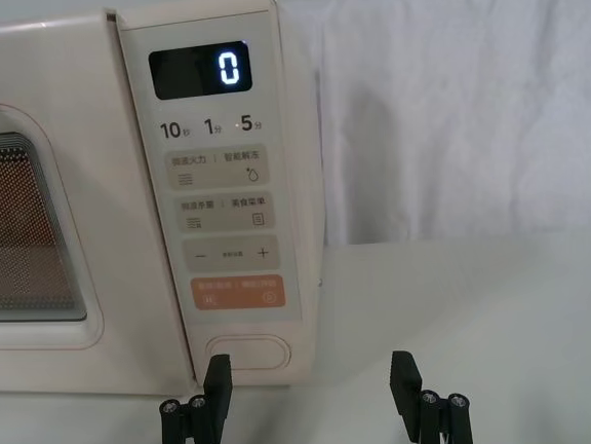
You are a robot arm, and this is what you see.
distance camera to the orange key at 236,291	25.1 cm
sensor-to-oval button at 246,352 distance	26.7 cm
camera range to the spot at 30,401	29.7 cm
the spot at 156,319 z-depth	26.4 cm
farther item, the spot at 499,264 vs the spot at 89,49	The spot at 499,264
